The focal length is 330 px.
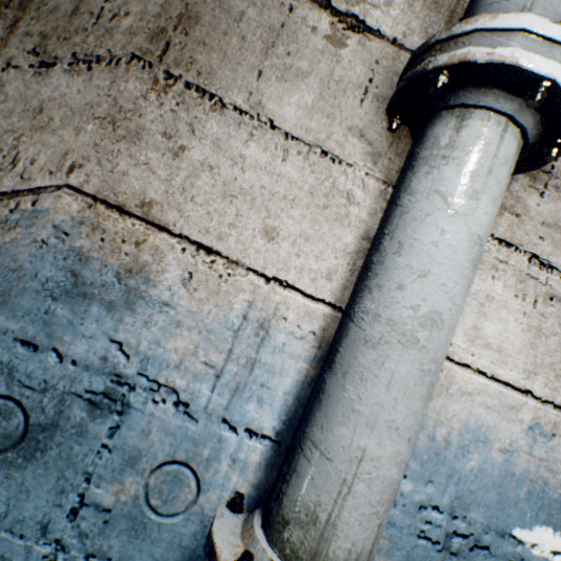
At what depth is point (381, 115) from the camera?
2.73ft

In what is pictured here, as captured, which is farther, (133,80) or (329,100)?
(329,100)

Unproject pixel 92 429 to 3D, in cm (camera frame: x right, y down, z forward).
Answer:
(-39, 31, 70)

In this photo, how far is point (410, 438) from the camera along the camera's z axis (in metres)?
0.62

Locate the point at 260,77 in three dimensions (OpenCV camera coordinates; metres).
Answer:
(-0.05, -0.49, 0.78)

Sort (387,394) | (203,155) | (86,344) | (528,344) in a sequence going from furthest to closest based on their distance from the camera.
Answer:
(528,344) > (203,155) > (86,344) > (387,394)

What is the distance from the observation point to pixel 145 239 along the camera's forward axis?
2.39 ft

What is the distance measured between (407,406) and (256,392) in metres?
0.32

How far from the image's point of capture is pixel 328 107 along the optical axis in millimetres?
810

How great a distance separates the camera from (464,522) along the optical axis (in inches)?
32.8

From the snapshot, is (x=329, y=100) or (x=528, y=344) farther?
(x=528, y=344)

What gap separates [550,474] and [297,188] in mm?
956

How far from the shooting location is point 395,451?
23.9 inches

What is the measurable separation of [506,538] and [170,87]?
134 cm

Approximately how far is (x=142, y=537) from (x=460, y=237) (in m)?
0.88

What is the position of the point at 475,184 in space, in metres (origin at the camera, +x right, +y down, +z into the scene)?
(0.38, -0.19, 0.65)

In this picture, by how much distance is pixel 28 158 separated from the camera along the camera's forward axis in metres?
0.69

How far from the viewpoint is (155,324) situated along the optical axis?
28.6 inches

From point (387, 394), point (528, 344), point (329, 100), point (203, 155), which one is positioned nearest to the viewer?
point (387, 394)

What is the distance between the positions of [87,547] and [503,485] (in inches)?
37.6

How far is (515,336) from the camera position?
0.88m

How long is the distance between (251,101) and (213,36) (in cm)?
18

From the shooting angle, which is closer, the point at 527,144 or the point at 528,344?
the point at 527,144
